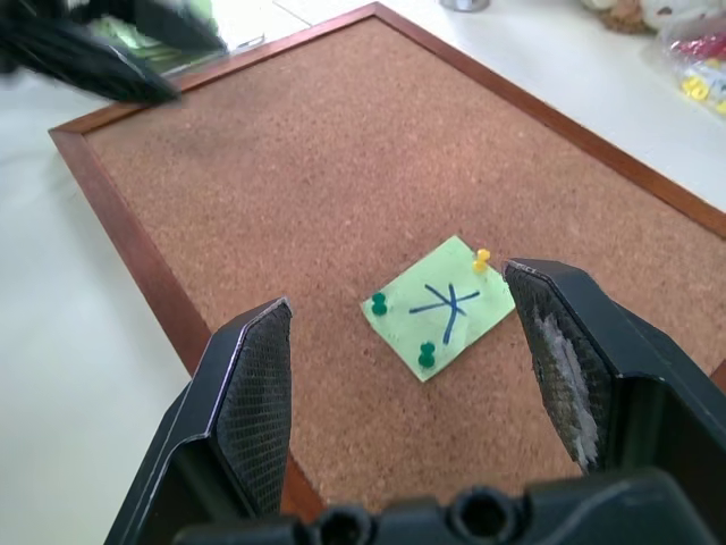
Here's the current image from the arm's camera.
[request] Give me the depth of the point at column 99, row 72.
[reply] 23.6 cm
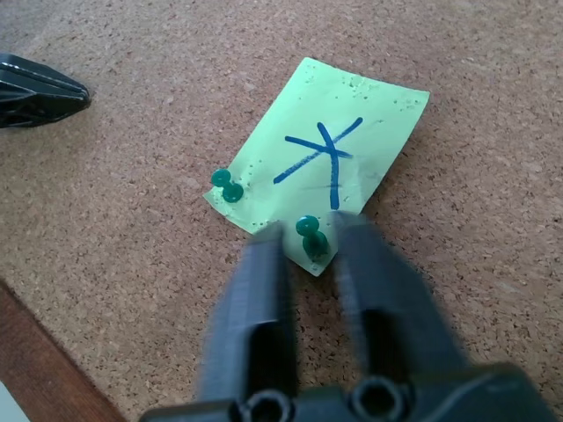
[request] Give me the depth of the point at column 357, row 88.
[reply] 14.0 cm
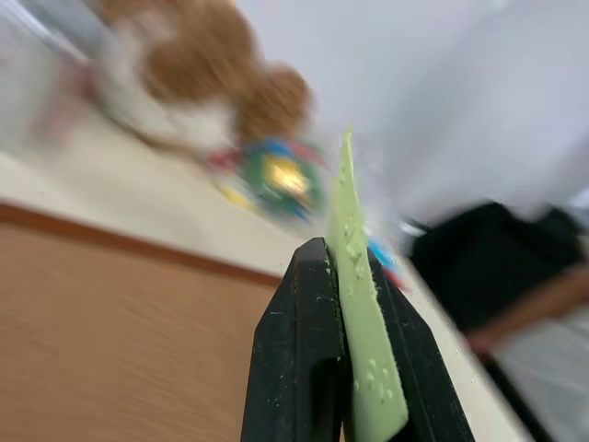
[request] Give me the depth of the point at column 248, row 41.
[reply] 31.8 cm
